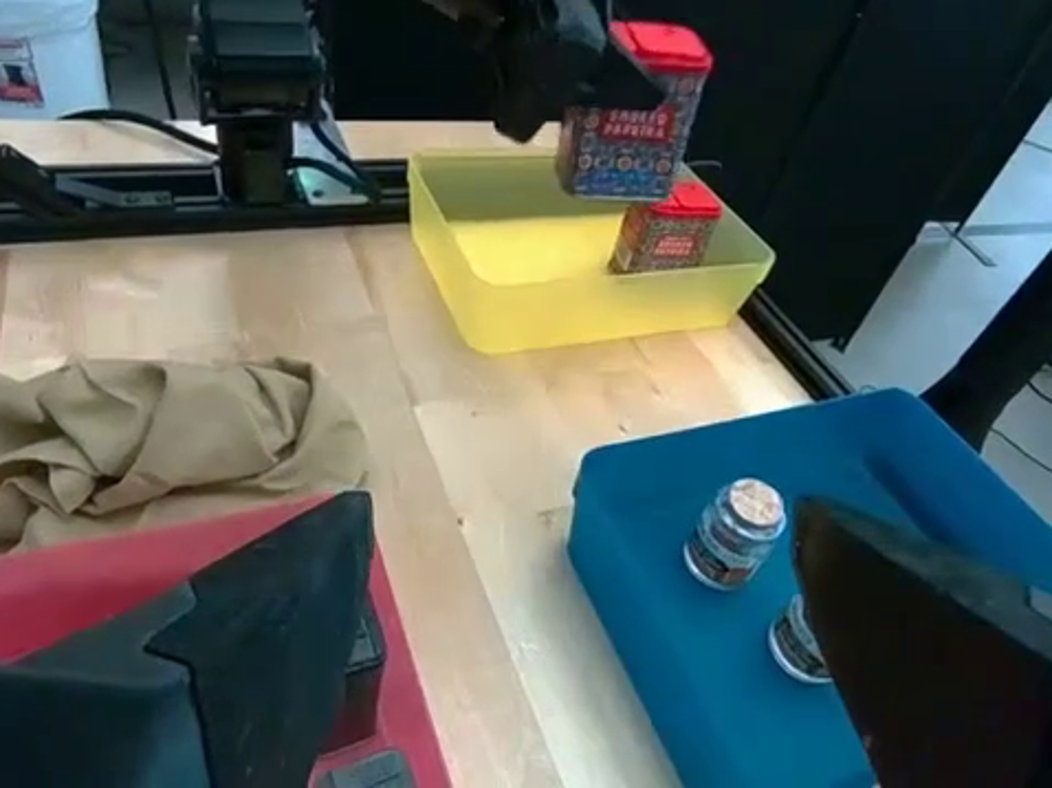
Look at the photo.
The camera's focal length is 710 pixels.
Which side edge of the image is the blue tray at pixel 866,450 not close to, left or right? left
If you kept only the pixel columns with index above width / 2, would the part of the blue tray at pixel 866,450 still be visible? yes
